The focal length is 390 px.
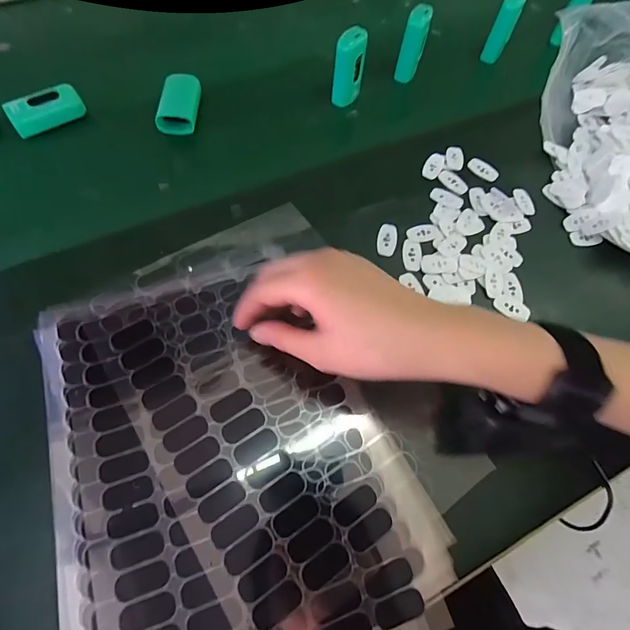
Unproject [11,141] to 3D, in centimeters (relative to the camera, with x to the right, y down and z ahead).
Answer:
(-29.1, -16.7, 37.1)

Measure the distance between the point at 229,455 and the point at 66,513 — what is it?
10.4 cm

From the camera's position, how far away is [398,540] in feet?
0.81

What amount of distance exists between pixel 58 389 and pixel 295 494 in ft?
0.58

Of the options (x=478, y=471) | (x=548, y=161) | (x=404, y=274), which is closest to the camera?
(x=478, y=471)

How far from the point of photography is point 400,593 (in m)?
0.24

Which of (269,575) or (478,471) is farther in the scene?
(478,471)

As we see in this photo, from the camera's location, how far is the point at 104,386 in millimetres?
269

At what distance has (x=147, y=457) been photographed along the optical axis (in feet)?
0.84

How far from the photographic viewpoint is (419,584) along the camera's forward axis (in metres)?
0.24

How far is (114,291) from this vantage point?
11.49 inches

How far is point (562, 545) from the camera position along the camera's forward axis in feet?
2.92

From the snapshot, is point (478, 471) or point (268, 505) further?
point (478, 471)

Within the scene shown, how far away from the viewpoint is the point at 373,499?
0.25 m

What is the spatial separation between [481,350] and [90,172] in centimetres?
38.1

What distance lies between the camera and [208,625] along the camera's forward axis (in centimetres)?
22.1

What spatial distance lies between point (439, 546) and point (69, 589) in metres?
0.23

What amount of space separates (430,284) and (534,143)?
7.80 inches

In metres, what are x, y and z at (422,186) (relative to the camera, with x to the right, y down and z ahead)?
(0.104, -0.123, 0.371)

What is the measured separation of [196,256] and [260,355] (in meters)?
0.10

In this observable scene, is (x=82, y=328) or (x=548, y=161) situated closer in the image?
(x=82, y=328)

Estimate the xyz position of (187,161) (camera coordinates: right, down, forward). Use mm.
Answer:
(-124, -148, 374)

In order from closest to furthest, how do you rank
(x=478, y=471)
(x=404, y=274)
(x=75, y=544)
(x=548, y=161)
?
(x=75, y=544), (x=478, y=471), (x=404, y=274), (x=548, y=161)
